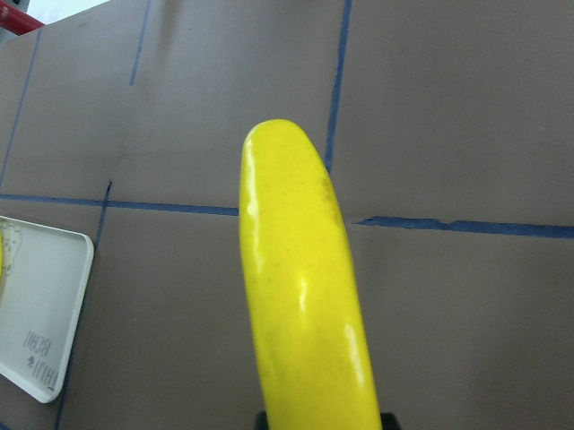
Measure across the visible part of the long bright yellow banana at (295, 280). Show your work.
Real size ≈ 3.6 cm
Endpoints: (246, 289), (352, 270)
Apparent size = √((352 − 246)² + (289 − 270)²) = 108 px
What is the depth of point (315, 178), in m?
0.15
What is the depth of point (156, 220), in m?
0.60
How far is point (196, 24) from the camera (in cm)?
64.4
